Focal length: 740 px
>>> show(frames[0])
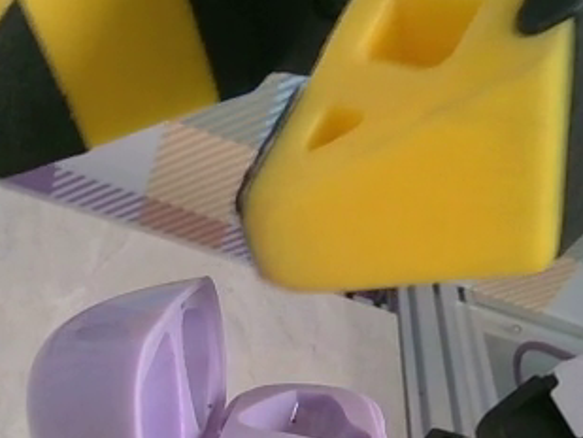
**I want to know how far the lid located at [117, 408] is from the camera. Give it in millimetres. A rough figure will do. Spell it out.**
sixty-eight millimetres

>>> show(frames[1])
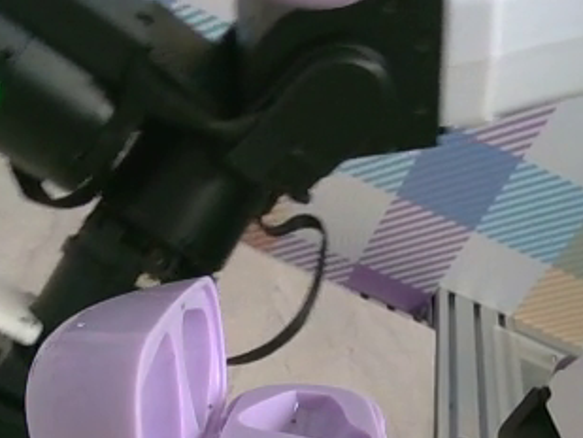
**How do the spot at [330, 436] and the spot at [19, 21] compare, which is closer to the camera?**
the spot at [330, 436]

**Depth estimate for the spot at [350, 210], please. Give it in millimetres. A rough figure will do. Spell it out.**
seven hundred fifty-nine millimetres

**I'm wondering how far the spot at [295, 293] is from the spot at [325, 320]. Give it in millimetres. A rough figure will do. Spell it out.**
thirty-eight millimetres

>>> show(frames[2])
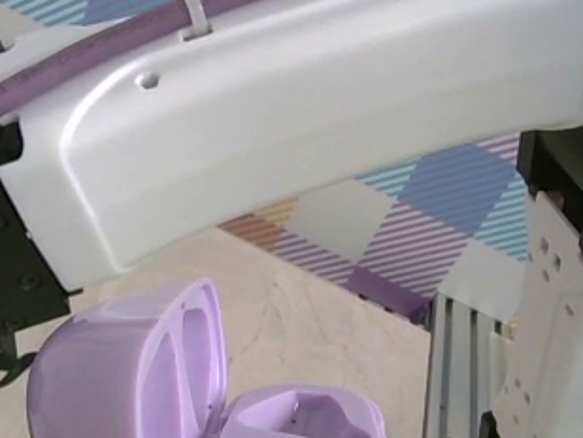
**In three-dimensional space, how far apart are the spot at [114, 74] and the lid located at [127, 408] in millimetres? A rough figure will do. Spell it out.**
one hundred forty-one millimetres

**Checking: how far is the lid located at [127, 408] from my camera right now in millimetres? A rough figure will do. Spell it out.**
sixty-seven millimetres

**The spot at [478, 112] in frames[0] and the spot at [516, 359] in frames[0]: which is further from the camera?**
the spot at [516, 359] in frames[0]

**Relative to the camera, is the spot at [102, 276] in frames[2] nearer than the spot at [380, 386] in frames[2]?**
yes

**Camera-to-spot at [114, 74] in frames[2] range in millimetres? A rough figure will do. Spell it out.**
one hundred ninety-four millimetres

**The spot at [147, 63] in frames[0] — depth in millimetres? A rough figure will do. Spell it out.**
one hundred forty-four millimetres

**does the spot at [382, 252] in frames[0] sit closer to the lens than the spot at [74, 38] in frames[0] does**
yes

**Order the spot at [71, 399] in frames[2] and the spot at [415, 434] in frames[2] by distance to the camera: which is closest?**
the spot at [71, 399] in frames[2]

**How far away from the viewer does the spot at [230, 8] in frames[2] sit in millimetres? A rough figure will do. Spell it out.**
two hundred eight millimetres

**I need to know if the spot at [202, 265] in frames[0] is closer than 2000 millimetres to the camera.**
yes

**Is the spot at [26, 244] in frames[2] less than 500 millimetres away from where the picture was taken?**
yes

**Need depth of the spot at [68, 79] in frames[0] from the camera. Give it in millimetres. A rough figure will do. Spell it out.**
one hundred twenty-eight millimetres

